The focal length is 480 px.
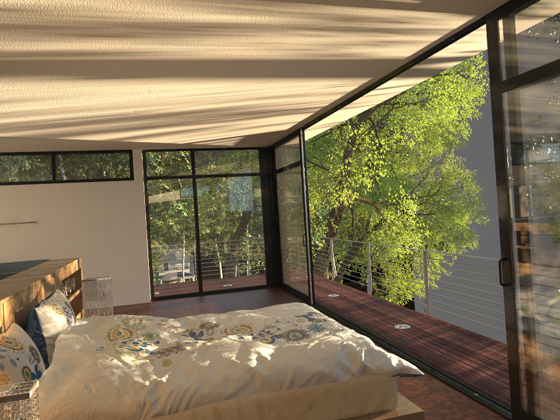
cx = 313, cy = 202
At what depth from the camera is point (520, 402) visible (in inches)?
112

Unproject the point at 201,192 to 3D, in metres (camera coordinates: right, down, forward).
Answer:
(-1.91, -0.18, 8.20)

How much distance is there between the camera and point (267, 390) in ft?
7.91

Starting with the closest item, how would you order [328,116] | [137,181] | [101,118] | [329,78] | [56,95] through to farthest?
[56,95] < [101,118] < [329,78] < [328,116] < [137,181]

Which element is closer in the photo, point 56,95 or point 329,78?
point 56,95

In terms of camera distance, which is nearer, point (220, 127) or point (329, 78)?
point (329, 78)

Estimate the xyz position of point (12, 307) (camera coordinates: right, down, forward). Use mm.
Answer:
(-1755, 608, 2818)

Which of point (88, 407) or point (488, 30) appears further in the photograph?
point (488, 30)

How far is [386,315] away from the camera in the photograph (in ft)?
19.2

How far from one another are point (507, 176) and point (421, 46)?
3.84 feet

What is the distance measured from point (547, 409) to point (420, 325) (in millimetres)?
2626

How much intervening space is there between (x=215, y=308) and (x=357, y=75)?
436 centimetres

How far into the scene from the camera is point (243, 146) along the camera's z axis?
319 inches

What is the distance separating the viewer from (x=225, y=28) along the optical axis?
2233 millimetres

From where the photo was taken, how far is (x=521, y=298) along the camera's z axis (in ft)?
9.20

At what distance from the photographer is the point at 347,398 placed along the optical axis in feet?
8.23

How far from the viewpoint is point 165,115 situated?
3.94 m

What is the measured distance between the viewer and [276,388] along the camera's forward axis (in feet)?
7.95

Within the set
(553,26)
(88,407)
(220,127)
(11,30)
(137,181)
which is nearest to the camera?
(11,30)

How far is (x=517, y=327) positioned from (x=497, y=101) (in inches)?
52.9

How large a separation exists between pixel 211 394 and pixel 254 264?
20.2ft

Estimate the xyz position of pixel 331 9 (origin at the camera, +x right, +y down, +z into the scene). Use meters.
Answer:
(0.08, -0.91, 2.27)

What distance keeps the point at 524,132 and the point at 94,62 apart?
228 cm
